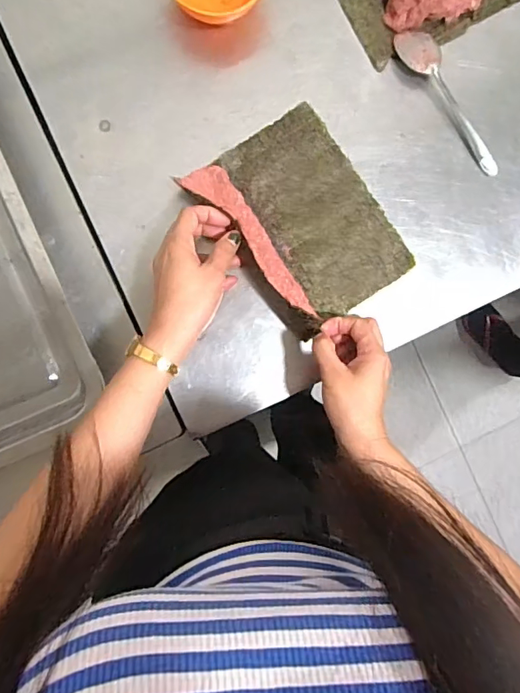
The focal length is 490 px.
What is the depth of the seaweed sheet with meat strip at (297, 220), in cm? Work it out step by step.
Edge pixels: (243, 140), (356, 306)
Physical span across the view ~ 19.5 cm
Span in pixels = sqrt((356 - 243)**2 + (306 - 140)**2) = 201 px
Distance from the camera = focal length * physical span / span in pixels = 490 * 19.5 / 201 = 47.5 cm
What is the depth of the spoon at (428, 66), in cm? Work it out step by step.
Edge pixels: (397, 33), (498, 171)
Physical span across the view ~ 17.7 cm
Span in pixels = sqrt((498 - 397)**2 + (171 - 33)**2) = 171 px
Distance from the camera = focal length * physical span / span in pixels = 490 * 17.7 / 171 = 50.7 cm
